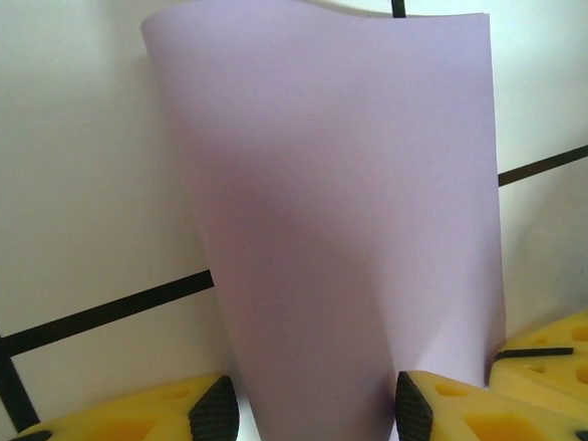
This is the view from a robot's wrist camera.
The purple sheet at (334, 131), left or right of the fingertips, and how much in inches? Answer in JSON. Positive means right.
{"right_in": 0.2}
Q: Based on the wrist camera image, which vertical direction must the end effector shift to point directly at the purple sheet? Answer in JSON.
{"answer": "up"}
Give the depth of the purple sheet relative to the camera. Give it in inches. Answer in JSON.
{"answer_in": 3.3}
